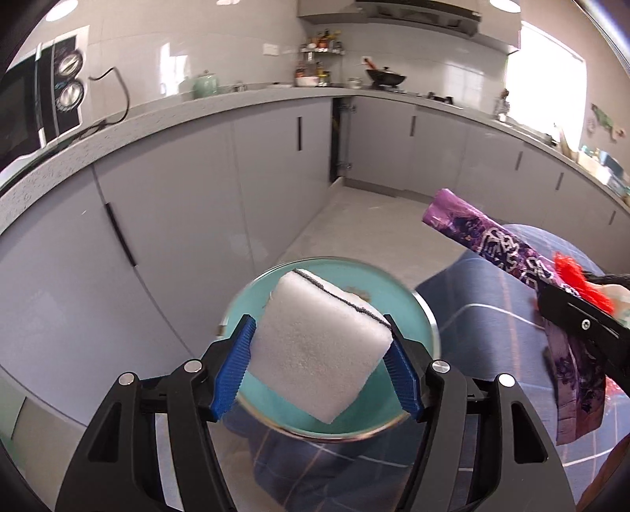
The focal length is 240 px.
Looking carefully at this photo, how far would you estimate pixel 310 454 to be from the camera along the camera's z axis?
0.302 metres

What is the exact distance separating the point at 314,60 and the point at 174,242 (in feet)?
6.724

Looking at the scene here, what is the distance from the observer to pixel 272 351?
0.101m

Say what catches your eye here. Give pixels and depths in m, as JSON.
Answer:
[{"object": "white sponge", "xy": [315, 351], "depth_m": 0.094}, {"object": "round teal plate", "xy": [410, 315], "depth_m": 0.267}]

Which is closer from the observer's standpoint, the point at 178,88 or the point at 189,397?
the point at 189,397

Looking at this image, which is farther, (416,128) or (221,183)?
(416,128)

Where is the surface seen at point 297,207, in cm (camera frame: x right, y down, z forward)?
(-8.4, -24.5, 114.2)

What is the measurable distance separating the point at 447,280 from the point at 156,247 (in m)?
0.568

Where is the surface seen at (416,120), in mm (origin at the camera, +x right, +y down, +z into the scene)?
(682, -934, 1346)

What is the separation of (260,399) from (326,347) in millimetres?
151

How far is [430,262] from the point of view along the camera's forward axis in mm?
1241

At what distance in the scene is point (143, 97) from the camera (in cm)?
66.6

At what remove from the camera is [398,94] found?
1.276 meters

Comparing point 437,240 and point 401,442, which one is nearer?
point 401,442

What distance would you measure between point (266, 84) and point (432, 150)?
4.106 ft

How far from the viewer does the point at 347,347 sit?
9.1 cm

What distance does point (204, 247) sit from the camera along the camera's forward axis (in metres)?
0.620

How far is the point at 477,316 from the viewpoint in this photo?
222 millimetres
